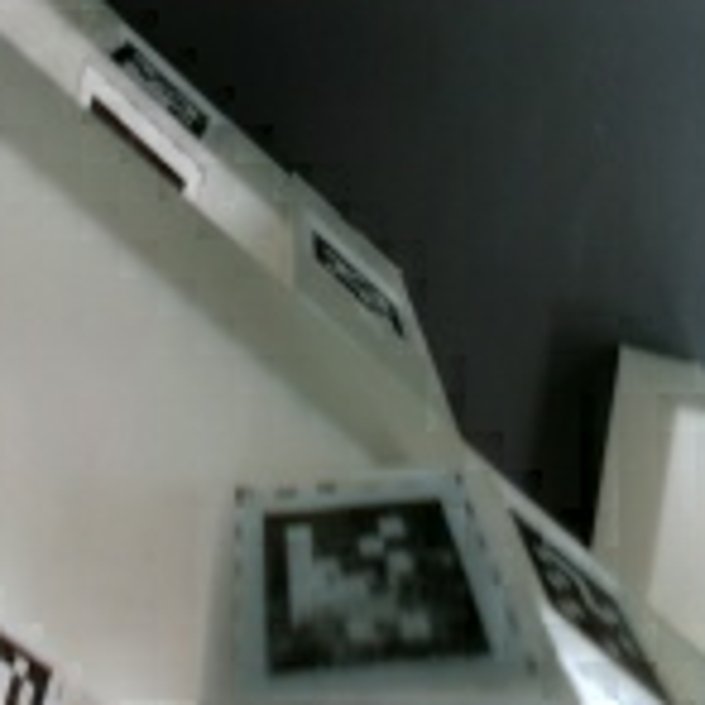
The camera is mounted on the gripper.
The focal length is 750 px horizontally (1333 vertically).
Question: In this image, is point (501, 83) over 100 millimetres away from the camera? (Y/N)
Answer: Y

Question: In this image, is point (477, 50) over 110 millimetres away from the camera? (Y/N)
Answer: Y

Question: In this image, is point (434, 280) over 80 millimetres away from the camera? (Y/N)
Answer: Y

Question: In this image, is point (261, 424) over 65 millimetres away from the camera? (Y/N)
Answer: Y

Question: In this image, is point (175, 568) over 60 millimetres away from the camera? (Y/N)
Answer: Y

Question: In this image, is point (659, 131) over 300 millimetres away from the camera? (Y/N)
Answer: N

